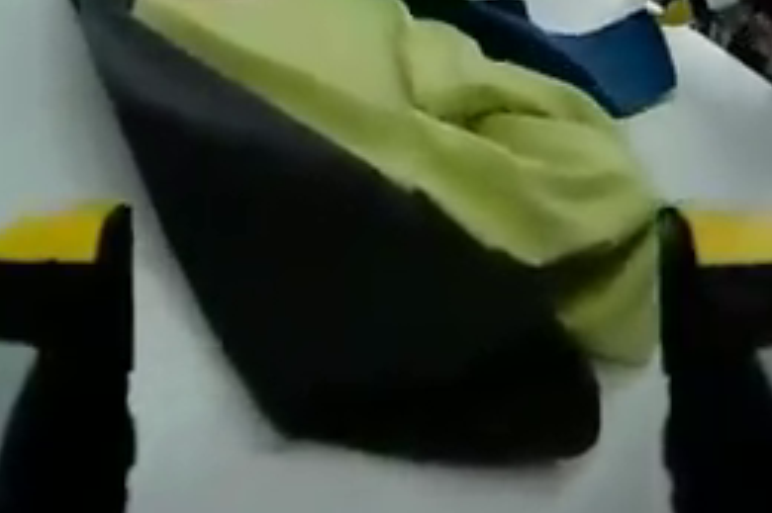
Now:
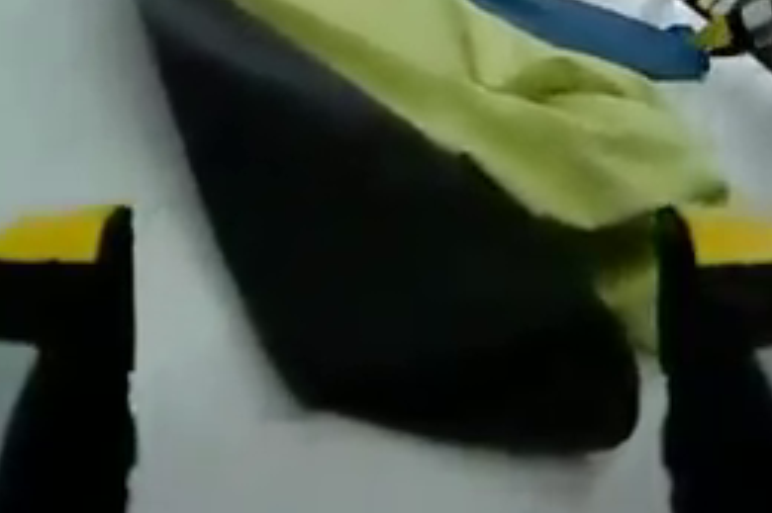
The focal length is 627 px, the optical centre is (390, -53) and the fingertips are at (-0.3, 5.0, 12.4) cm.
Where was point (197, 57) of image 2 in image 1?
[150, 105]
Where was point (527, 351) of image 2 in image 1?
[487, 377]
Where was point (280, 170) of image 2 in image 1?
[237, 211]
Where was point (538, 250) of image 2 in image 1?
[494, 277]
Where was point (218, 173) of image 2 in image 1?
[179, 213]
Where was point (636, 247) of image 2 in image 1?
[594, 270]
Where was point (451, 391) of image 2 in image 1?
[419, 417]
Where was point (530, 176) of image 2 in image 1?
[480, 211]
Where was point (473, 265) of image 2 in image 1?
[430, 296]
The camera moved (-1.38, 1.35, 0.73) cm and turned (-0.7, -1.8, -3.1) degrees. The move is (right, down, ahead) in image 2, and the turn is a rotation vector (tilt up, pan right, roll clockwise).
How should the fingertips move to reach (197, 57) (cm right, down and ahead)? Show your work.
Same point in image 1: (150, 105)
Lens distortion: too large to triangulate
Estimated depth ≈ 21.2 cm
Right of the camera ≈ -6.8 cm
Down from the camera ≈ 3.9 cm
From the fingertips = (right, down, depth) − fingertips = (-6.8, 3.9, 21.2) − (-0.3, 5.0, 12.4) = (-6.5, -1.1, 8.8) cm
Between the fingers? no
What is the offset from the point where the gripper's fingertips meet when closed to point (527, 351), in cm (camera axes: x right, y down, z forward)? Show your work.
Same point in image 1: (487, 377)
Lens distortion: too large to triangulate
Estimated depth ≈ 15.6 cm
Right of the camera ≈ 4.1 cm
Down from the camera ≈ 12.1 cm
From the fingertips = (right, down, depth) − fingertips = (4.1, 12.1, 15.6) − (-0.3, 5.0, 12.4) = (4.4, 7.1, 3.2) cm
Between the fingers? no
